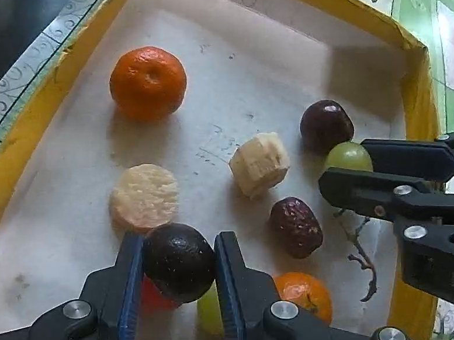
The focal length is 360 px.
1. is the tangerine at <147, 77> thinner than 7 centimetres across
yes
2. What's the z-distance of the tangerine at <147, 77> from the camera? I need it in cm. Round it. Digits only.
16
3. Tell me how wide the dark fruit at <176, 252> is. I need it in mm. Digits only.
23
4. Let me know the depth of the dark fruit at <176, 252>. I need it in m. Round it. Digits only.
0.11
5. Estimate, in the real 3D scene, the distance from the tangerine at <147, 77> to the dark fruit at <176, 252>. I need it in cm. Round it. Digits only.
8
